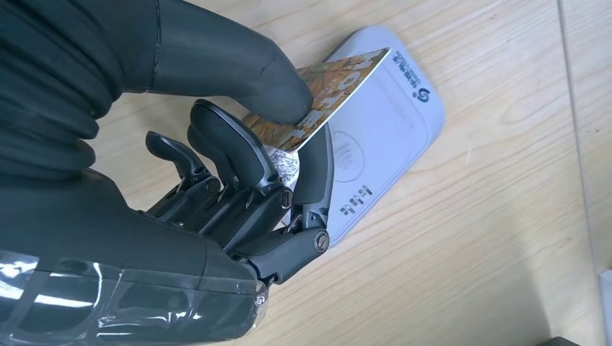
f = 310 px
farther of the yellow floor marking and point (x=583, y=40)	not in this picture
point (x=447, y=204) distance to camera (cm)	25.6
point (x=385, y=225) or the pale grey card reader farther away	point (x=385, y=225)
